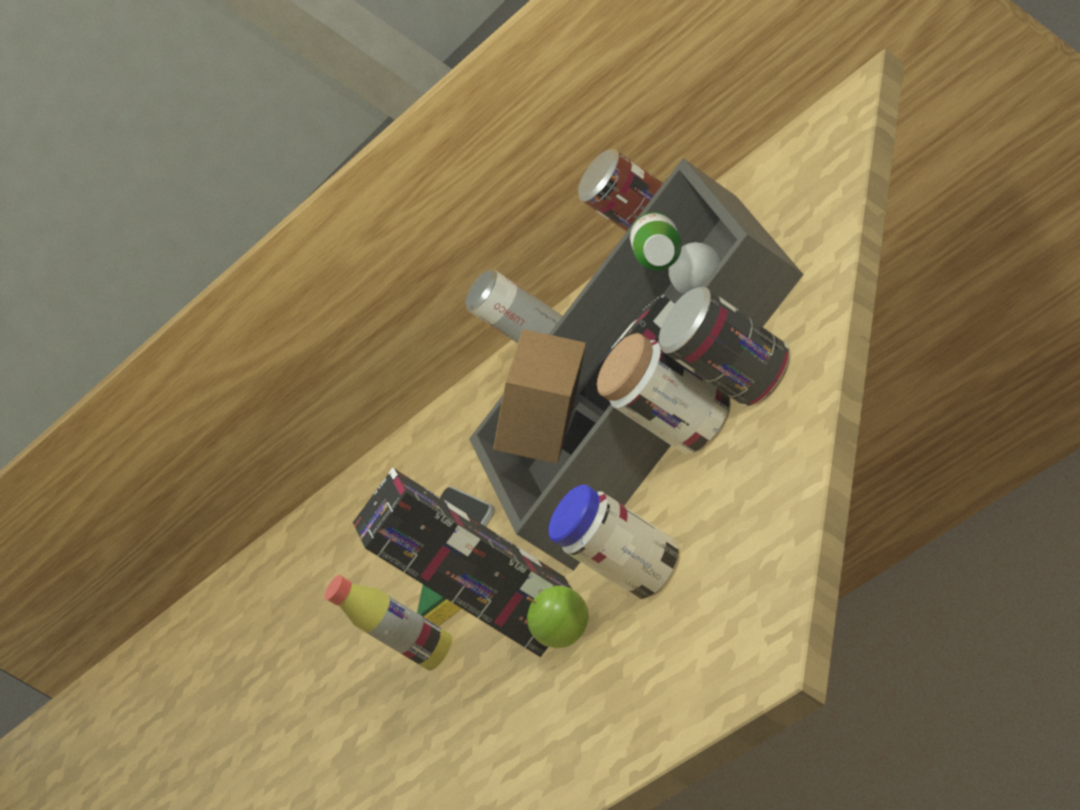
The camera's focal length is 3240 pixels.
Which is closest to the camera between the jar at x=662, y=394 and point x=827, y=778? jar at x=662, y=394
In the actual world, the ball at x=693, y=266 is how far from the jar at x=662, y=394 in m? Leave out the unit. 0.2
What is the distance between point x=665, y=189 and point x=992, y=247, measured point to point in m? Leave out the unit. 0.5
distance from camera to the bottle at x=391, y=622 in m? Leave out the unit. 3.4
